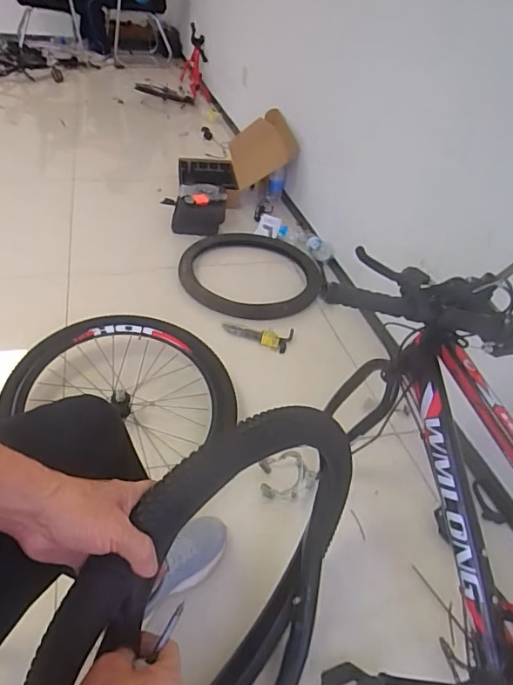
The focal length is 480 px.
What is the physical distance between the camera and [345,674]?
2.655 ft

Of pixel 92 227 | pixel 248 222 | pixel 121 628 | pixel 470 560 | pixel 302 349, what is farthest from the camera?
pixel 92 227

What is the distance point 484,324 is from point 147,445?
0.716 metres

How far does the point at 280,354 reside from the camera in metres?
1.379

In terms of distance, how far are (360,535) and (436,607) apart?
0.545 ft

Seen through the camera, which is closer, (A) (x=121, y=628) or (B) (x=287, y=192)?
(A) (x=121, y=628)

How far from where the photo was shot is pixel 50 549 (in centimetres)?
41.2

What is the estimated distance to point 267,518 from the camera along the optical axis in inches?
40.03

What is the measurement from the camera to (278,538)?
99.1cm

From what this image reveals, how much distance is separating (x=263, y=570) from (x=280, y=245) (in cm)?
112.9

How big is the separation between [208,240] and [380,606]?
4.040 ft

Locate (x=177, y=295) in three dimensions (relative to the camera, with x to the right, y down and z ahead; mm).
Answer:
(-257, -156, 1540)

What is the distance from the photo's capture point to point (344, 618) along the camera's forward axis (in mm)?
882

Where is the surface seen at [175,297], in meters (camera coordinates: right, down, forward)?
(-0.263, -0.147, 1.539)

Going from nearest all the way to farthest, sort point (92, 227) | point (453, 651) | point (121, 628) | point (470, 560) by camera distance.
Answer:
1. point (121, 628)
2. point (470, 560)
3. point (453, 651)
4. point (92, 227)

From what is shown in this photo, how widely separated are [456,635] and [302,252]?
1188mm

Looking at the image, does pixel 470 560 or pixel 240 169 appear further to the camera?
pixel 240 169

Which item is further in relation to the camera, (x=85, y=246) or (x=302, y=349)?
(x=85, y=246)

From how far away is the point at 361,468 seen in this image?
111.6 centimetres

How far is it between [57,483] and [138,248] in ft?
5.118

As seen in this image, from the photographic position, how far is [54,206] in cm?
229.1

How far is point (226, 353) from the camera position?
1.389 metres

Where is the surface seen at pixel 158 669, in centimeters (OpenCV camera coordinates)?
(-8.3, 27.1, 41.7)
